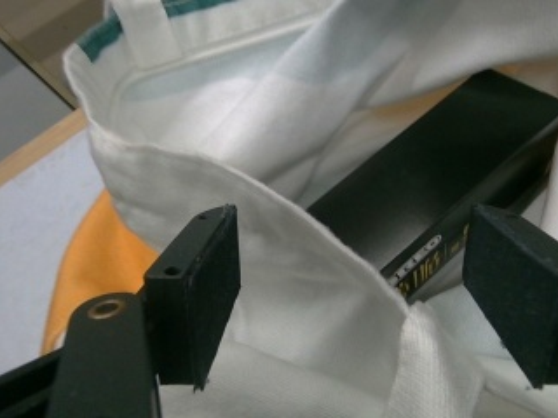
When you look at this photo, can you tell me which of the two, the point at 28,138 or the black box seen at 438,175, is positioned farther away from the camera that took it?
The point at 28,138 is the farther one.
